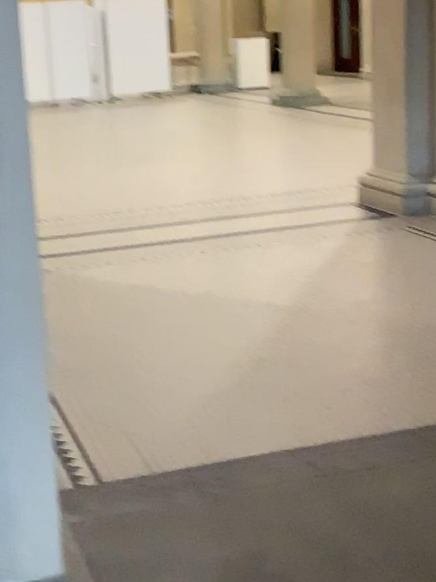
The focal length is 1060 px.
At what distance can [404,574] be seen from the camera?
2997mm

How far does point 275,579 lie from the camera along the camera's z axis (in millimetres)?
2996

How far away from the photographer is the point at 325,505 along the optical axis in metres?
3.41

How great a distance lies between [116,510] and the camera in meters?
3.42

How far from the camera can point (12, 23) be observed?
2187mm

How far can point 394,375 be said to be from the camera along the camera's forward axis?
4.48 m

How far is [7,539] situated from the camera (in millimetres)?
2420

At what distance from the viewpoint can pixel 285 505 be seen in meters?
3.42

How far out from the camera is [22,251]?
2.37 metres
